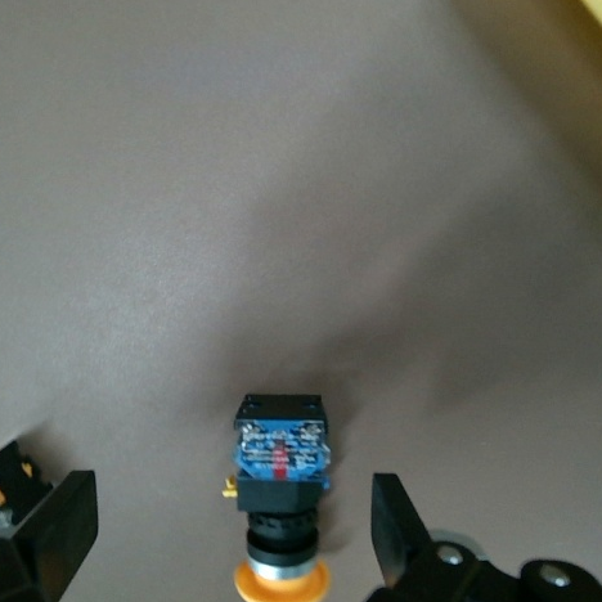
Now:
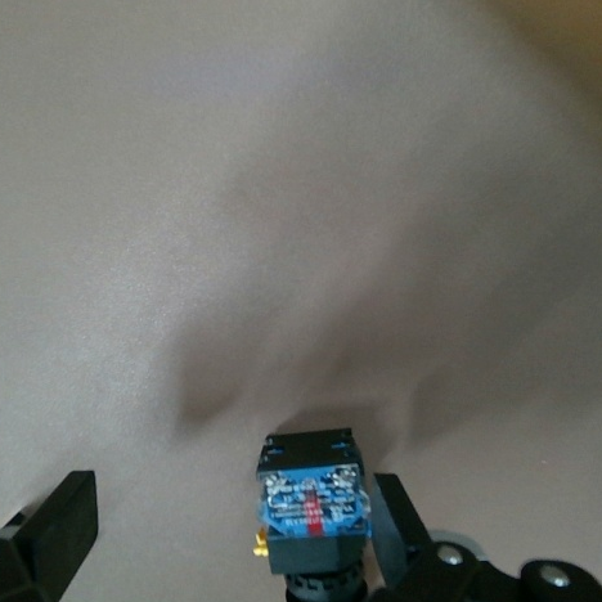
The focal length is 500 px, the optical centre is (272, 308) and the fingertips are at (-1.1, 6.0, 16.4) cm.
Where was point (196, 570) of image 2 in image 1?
[168, 509]
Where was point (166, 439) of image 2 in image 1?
[156, 388]
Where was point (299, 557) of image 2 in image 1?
[262, 497]
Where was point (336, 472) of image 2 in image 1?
[304, 427]
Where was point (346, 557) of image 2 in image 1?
[303, 502]
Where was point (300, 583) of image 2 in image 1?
[261, 521]
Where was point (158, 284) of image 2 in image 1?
[167, 248]
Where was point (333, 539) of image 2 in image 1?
[294, 484]
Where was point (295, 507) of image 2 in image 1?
[265, 453]
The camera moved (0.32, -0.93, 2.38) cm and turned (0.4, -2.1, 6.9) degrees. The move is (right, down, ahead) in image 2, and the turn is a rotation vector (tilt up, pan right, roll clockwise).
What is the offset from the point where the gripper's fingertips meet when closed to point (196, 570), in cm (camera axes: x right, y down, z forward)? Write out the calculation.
Match in image 1: (168, 509)
Lens distortion: small
Without the rotation = (168, 509) rotated by (-0.4, 2.1, -6.9) degrees = (212, 522)
Parallax in y = 522 - 570 = -48 px
Pixels from centre = 522 - 308 = 214 px
Depth = (focal length * move down - pixels from centre * move ahead) / parallax = (500 * (-0.93) - 214 * 2.38) / (-48) = (-465 - 509.32) / (-48) = -974.32 / (-48) = 20.3 cm
Right of the camera: about -3.1 cm
Down from the camera: about 10.8 cm
From the fingertips = (right, down, depth) - fingertips = (-3.1, 10.8, 20.3) - (-1.1, 6.0, 16.4) = (-2.0, 4.8, 3.9) cm
Is that point where the fingertips would close? no
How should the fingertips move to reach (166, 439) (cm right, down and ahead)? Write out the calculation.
Match in image 1: (156, 388)
Lens distortion: small
Without the rotation = (156, 388) rotated by (-0.4, 2.1, -6.9) degrees = (186, 403)
Parallax in y = 403 - 439 = -36 px
Pixels from centre = 403 - 308 = 95 px
Depth = (focal length * move down - pixels from centre * move ahead) / parallax = (500 * (-0.93) - 95 * 2.38) / (-36) = (-465 - 226.1) / (-36) = -691.1 / (-36) = 19.2 cm
Right of the camera = (x - centre x) * depth / focal length = (166 - 272) * 19.2 / 500 = -4.1 cm
Down from the camera = (y - centre y) * depth / focal length = (439 - 308) * 19.2 / 500 = 5.0 cm
From the fingertips = (right, down, depth) - fingertips = (-4.1, 5.0, 19.2) - (-1.1, 6.0, 16.4) = (-3.0, -1.0, 2.8) cm
Is that point where the fingertips would close? no
